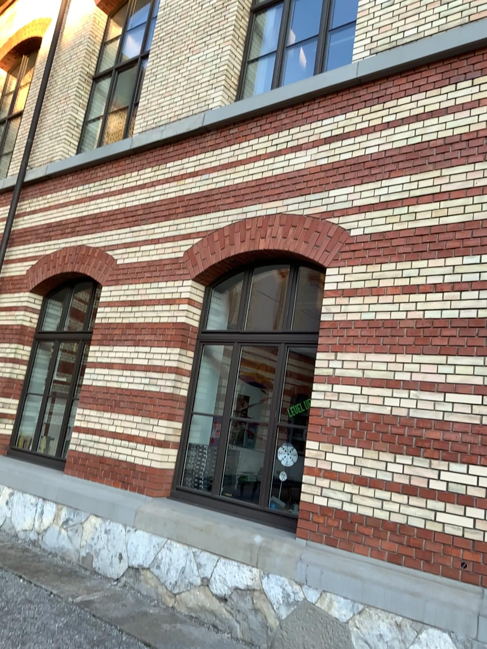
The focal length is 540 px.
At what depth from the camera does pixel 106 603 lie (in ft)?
15.1

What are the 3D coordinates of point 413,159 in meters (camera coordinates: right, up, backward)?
(1.47, 1.36, -4.65)

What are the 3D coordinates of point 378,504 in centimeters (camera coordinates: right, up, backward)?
(102, -141, -408)

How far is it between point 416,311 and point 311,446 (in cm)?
140

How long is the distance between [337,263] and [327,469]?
5.85ft

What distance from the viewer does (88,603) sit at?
180 inches

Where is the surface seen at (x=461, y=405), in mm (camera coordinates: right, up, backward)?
(1573, -633, -3873)

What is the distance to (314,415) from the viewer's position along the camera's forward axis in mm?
4598

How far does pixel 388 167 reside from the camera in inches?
189

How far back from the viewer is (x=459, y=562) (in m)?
3.63

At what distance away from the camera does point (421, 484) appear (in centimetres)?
393

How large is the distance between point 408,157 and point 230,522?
11.7ft

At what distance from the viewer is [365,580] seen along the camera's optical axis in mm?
3906

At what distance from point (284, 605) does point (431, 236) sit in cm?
314

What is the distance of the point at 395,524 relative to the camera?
156 inches

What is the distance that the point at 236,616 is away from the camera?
14.5 ft

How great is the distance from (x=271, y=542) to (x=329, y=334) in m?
1.81
